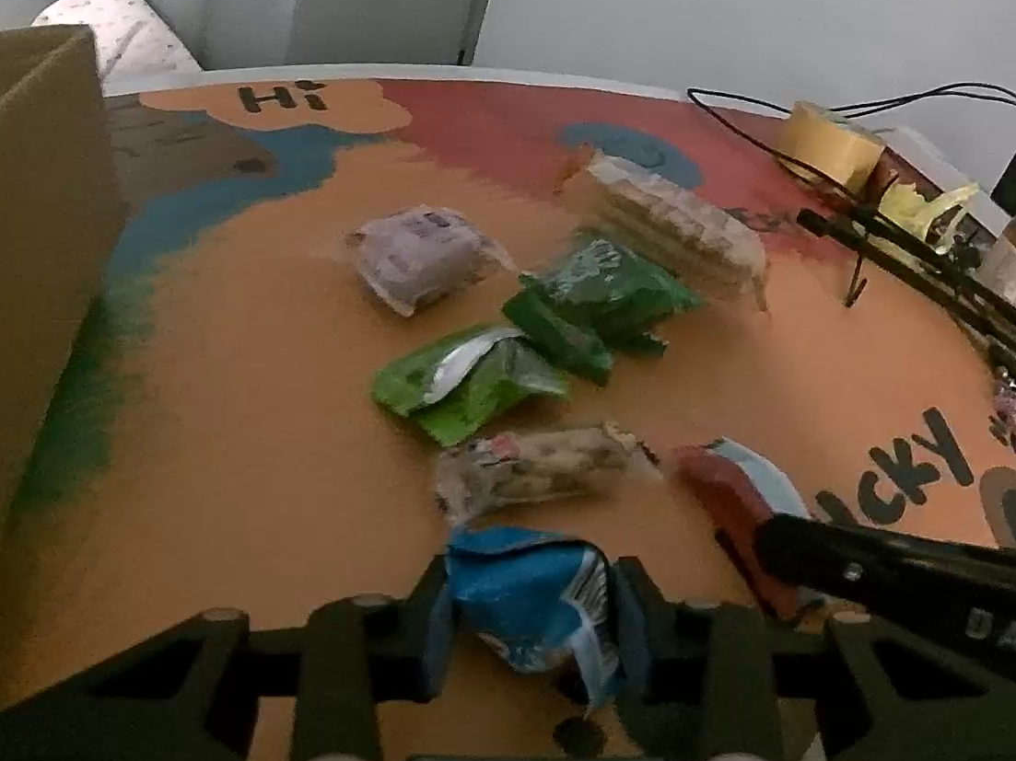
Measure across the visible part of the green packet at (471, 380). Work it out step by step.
Real size ~ 4.7 cm
Edge pixels: (395, 413), (536, 354)
Size in the image = sqrt((536 - 395)**2 + (413 - 354)**2) = 153 px
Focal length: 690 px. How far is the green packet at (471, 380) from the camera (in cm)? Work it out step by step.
Depth = focal length * real size / size in the image = 690 * 4.7 / 153 = 21.2 cm
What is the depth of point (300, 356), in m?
0.22
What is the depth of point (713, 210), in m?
0.29
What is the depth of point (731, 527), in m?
0.21
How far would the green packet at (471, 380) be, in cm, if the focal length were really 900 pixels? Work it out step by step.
Depth = focal length * real size / size in the image = 900 * 4.7 / 153 = 27.6 cm
